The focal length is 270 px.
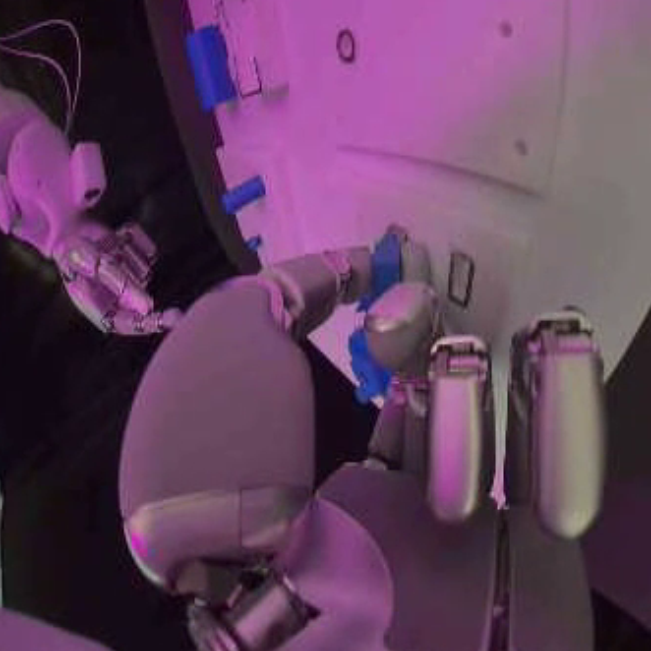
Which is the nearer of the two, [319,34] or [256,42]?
[319,34]

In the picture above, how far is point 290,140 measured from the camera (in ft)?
0.522

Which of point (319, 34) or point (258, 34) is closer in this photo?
point (319, 34)

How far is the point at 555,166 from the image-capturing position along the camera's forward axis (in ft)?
0.206

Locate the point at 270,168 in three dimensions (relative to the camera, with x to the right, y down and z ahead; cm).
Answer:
(-4.4, -9.6, 19.2)

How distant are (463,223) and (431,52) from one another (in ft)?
0.188

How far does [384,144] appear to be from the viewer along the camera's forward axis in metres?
0.110

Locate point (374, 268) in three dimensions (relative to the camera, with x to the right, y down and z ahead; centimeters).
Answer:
(2.3, -2.2, 12.4)

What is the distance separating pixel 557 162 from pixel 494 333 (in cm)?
7.0

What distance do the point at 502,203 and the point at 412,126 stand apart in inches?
1.74

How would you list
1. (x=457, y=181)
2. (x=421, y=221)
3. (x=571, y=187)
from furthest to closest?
1. (x=421, y=221)
2. (x=457, y=181)
3. (x=571, y=187)

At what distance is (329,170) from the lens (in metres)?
0.146

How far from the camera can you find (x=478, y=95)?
0.070 meters

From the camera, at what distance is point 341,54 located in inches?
3.96

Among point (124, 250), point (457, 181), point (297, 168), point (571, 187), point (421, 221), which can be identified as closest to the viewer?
point (571, 187)

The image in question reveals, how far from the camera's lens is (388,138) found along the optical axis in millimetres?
107

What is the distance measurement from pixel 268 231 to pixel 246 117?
0.084 m

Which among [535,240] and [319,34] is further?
[319,34]

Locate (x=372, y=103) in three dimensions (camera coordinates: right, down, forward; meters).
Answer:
(0.019, -0.079, 0.103)

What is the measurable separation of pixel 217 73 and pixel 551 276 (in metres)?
0.248

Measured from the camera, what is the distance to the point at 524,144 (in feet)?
0.218

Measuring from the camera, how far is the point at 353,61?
99 mm
